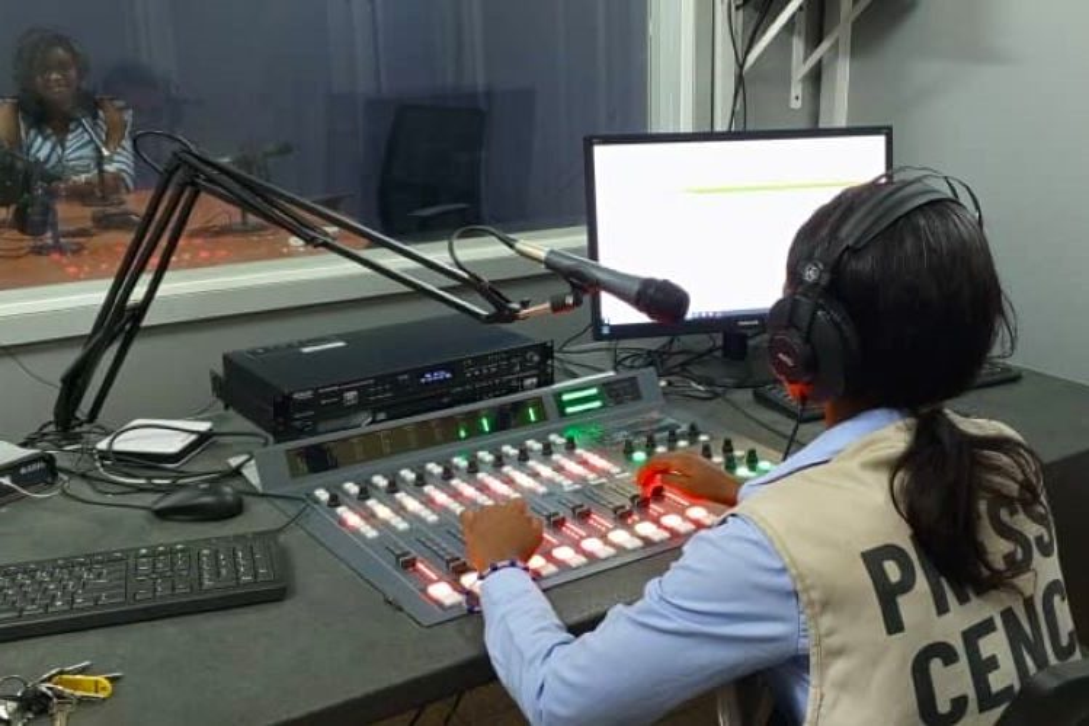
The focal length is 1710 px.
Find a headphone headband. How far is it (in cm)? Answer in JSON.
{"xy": [812, 304], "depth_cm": 148.4}
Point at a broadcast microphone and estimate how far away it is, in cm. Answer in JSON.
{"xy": [614, 282], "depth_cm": 174.3}
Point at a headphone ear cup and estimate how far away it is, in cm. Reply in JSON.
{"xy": [832, 349], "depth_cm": 148.2}
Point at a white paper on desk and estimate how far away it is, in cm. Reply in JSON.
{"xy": [154, 437], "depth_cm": 208.1}
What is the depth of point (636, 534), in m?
1.790
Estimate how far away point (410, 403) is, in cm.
207.0
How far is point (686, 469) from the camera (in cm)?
186.3
